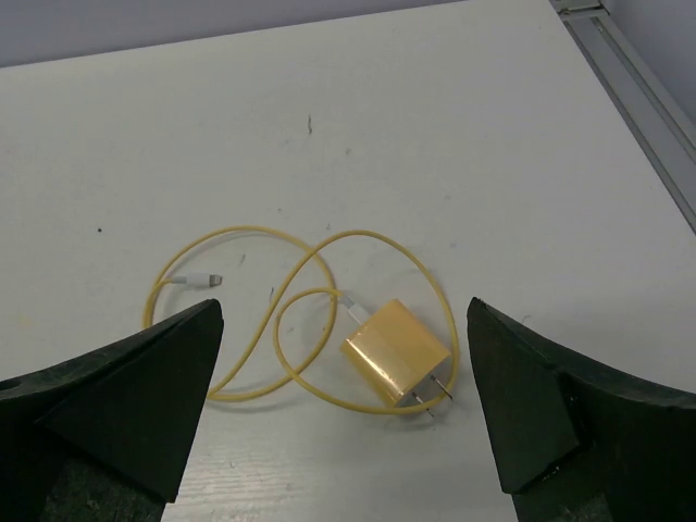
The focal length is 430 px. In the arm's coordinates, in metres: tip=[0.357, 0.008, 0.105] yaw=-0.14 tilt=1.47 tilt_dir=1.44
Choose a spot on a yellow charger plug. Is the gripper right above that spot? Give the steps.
Yellow charger plug: pixel (398, 356)
Where the gripper would land: (368, 389)
Gap right in the picture ≈ 0.016 m
Gap up in the picture ≈ 0.013 m
Picture right, in the arm's axes = (cos(yaw), sin(yaw)) = (cos(-0.14), sin(-0.14)) = (0.990, -0.140)
Picture up, in the arm's axes = (-sin(yaw), cos(yaw)) = (0.140, 0.990)
Move = gap right × picture right + gap up × picture up = 0.016 × (0.990, -0.140) + 0.013 × (0.140, 0.990) = (0.018, 0.011) m
New position = tip + move = (0.357, 0.008) + (0.018, 0.011) = (0.375, 0.019) m
Distance to move = √(0.018² + 0.011²) = 0.021 m
Lined up (within 0.02 m)? 0.021 ≥ 0.02, so no
